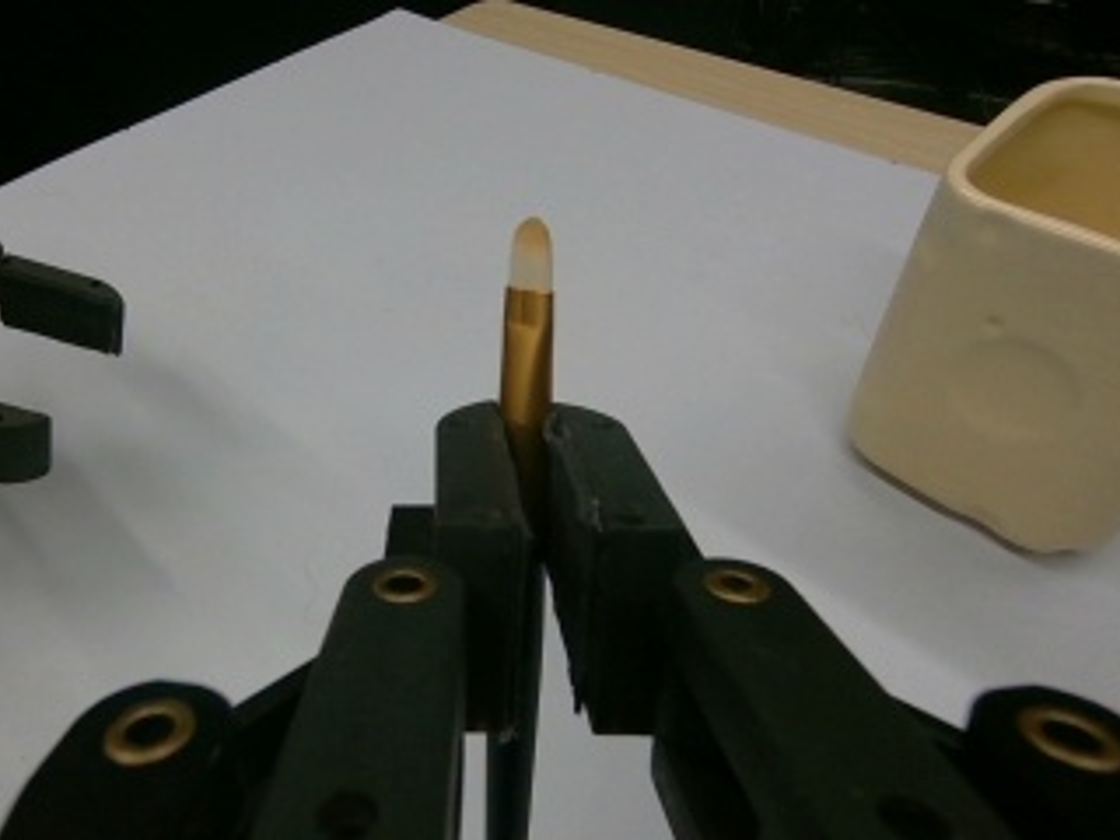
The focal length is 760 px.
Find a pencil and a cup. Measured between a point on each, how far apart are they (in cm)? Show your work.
Pencil: pixel (526, 376), depth ≈ 9.4 cm
Cup: pixel (1027, 393), depth ≈ 20.4 cm
Offset in the image plane ≈ 14.5 cm
Depth offset = 20.4 - 9.4 = 11.0 cm
Distance = sqrt(offset in the image plane^2 + depth offset^2) = sqrt(14.5^2 + 11.0^2) = 18.2 cm
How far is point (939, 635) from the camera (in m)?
0.228
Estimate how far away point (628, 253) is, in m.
0.372
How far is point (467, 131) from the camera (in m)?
0.468
